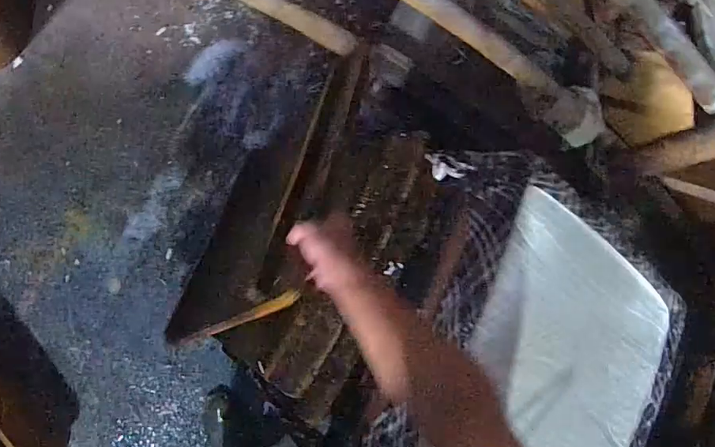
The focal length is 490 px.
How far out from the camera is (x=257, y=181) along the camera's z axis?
1.12 metres

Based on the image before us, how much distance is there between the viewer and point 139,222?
1.12 m

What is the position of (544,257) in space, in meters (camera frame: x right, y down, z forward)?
(0.305, 0.052, 0.741)

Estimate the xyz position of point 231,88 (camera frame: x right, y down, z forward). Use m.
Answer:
(-0.324, -0.361, 1.232)

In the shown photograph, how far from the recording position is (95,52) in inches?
43.59

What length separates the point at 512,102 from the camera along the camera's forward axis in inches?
45.38

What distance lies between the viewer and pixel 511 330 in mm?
721

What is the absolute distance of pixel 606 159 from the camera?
3.162 ft

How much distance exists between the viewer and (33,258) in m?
1.02

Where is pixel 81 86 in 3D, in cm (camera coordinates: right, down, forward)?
(-70.5, -36.9, 109.3)

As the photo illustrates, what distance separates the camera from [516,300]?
72.6cm

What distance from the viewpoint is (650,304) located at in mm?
813

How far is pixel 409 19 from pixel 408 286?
27.47 inches
